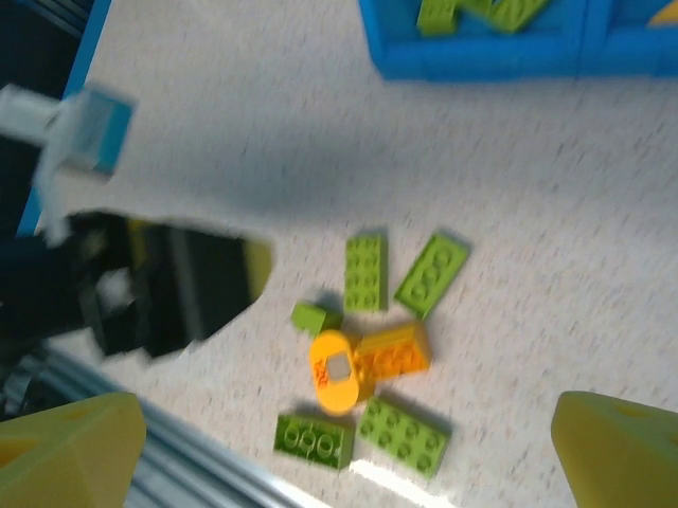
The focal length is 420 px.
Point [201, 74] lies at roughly 53 cm from the camera.
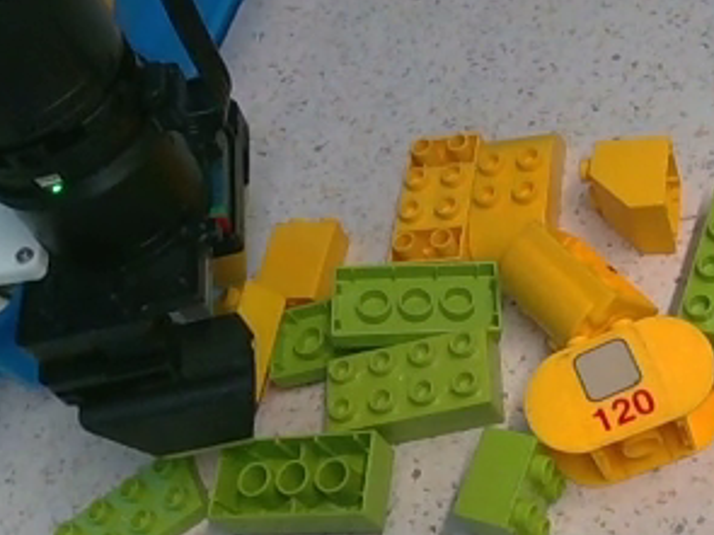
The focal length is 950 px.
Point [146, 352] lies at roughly 31 cm from the camera.
